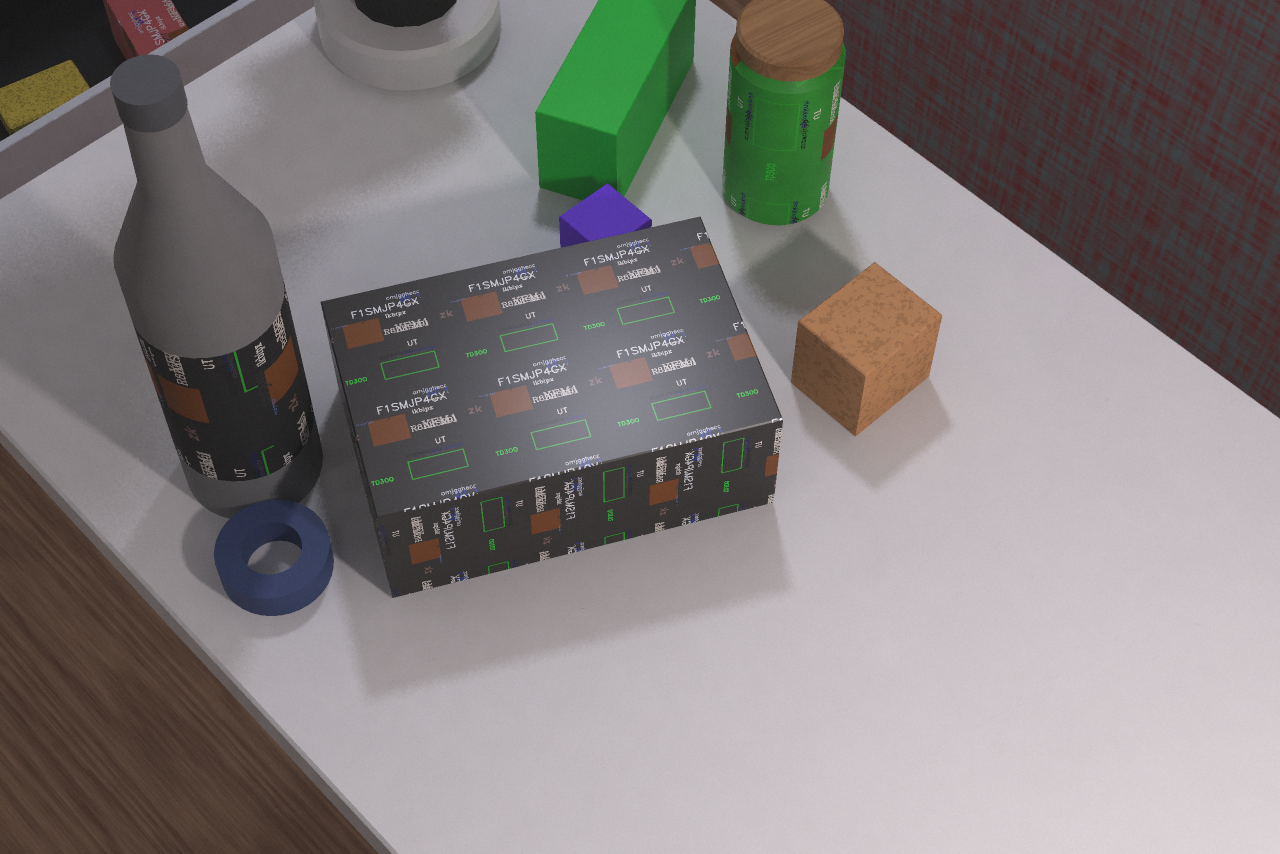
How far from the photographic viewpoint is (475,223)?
1.198m

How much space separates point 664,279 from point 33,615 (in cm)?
115.9

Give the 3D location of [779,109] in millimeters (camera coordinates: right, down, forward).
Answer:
(78, -178, 1108)

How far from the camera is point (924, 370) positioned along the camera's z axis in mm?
1123

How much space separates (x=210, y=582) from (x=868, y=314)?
38.4cm

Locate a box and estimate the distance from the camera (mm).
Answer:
(552, 404), 1023 mm

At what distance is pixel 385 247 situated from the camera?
1187 millimetres

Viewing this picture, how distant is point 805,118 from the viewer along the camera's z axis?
1116 mm

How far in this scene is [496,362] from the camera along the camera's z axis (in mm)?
1038

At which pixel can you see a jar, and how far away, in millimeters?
(782, 109), 1107 millimeters

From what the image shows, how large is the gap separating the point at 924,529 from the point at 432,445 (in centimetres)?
27.4

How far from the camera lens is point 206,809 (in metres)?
1.889

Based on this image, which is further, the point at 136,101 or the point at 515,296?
the point at 515,296

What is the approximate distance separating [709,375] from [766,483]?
0.073 m

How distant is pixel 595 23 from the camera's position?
119.8 centimetres

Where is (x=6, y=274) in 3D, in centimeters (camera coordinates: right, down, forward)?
(-37.6, -9.0, 117.4)

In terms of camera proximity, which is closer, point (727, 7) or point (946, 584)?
point (946, 584)

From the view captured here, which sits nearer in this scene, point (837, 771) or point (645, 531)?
point (837, 771)

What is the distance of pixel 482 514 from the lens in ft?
3.313
